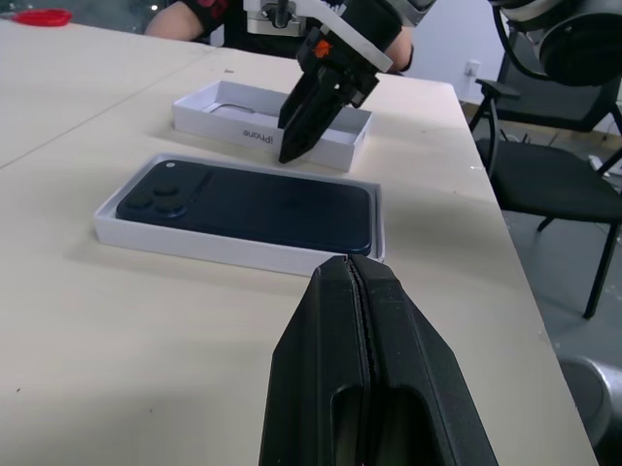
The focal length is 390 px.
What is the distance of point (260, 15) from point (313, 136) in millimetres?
95

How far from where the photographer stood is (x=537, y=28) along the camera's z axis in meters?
0.286

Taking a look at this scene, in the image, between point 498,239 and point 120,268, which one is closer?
point 120,268

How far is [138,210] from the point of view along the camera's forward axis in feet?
0.722

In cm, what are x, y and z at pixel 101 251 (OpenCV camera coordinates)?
(-12.4, 1.0, 21.9)

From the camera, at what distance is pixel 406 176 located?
13.41 inches

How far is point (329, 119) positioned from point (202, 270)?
15.8 cm

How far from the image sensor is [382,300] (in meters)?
0.071

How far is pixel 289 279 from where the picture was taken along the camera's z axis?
22.1 centimetres

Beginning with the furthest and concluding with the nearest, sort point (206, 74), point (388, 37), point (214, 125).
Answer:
1. point (206, 74)
2. point (214, 125)
3. point (388, 37)

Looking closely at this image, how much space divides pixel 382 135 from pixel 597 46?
193 mm

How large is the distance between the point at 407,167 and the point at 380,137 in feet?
0.220

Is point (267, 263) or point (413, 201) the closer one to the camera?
point (267, 263)

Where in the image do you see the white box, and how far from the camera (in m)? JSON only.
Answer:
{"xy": [233, 249], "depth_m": 0.218}

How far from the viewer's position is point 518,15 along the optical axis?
284mm

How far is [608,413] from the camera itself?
28.2cm

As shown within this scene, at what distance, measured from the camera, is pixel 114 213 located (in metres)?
0.227

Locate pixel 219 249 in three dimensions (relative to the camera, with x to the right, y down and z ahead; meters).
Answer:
(-0.054, 0.009, 0.218)
